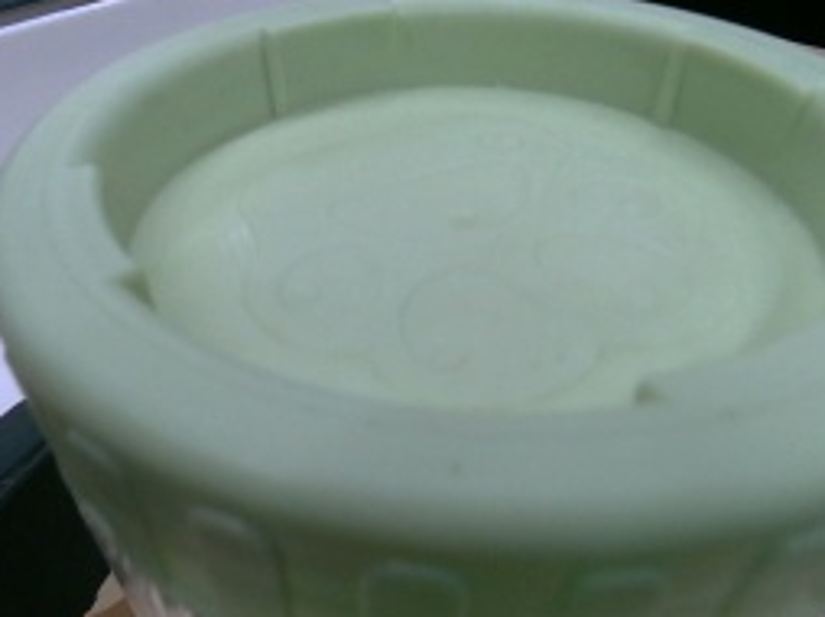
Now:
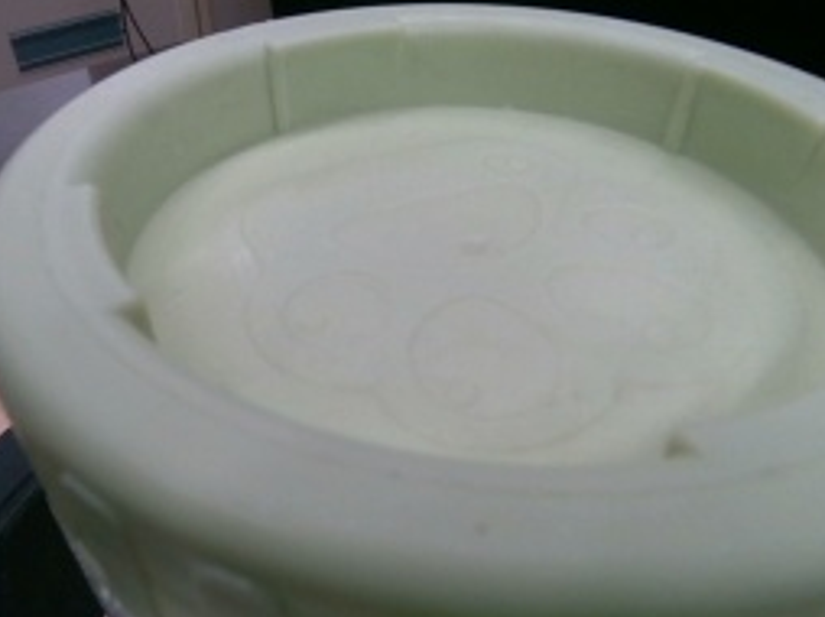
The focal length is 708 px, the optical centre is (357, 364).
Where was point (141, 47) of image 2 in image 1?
out of view
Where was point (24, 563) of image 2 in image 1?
on the gripper
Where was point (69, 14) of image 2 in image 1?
out of view
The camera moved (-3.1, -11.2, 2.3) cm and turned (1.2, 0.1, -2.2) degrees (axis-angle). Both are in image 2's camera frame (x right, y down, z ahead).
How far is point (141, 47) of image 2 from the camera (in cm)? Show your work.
In image 1: out of view, so can't triangulate
Depth: about 137.3 cm
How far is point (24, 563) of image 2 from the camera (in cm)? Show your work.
In image 1: it moves with the camera, so can't triangulate
Depth: about 7.6 cm
